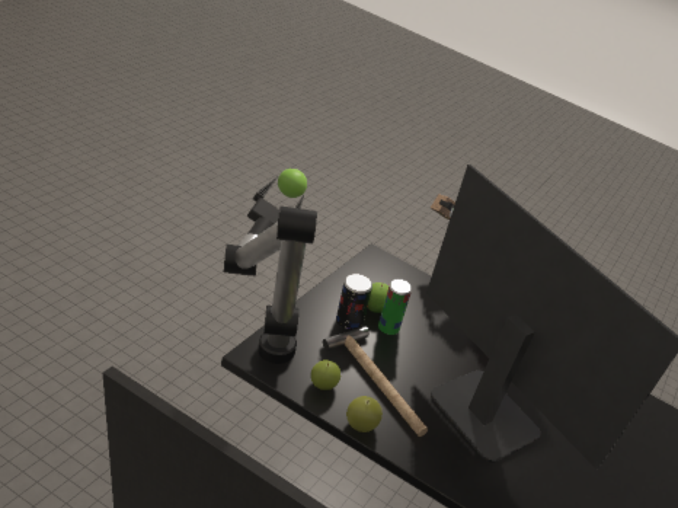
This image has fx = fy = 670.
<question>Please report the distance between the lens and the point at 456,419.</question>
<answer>The depth is 1.39 metres.</answer>
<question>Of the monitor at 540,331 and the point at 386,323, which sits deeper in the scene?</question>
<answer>Looks like the point at 386,323.</answer>
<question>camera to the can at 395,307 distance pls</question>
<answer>Depth: 1.54 metres.</answer>
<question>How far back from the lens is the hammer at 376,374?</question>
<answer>It's roughly 1.45 metres from the lens.</answer>
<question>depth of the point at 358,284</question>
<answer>About 1.53 metres.</answer>
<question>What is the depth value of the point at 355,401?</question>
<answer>Depth: 1.33 metres.</answer>
